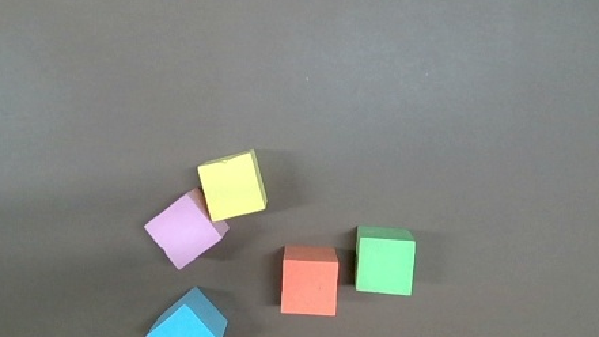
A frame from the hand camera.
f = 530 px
Input: To pass between the purple block located at 182,228 and the orange block located at 310,269 without going around either, which side of the orange block located at 310,269 should the fingers skim past, right or left?
A. right
B. left
Output: B
Input: If this photo were rotated a full 360 degrees, would the orange block located at 310,269 end up to the left or right of the purple block located at 182,228?
A. left
B. right
Output: B
Input: Cropping away the lower part of the picture bit by bit, which of the green cube located at 385,249 or the light blue block located at 189,330 is the last to remain?
A. the green cube
B. the light blue block
Output: A
Input: If the photo were flipped upside down, which of the light blue block located at 189,330 or the purple block located at 182,228 would end up nearer the top edge?
A. the purple block
B. the light blue block
Output: B
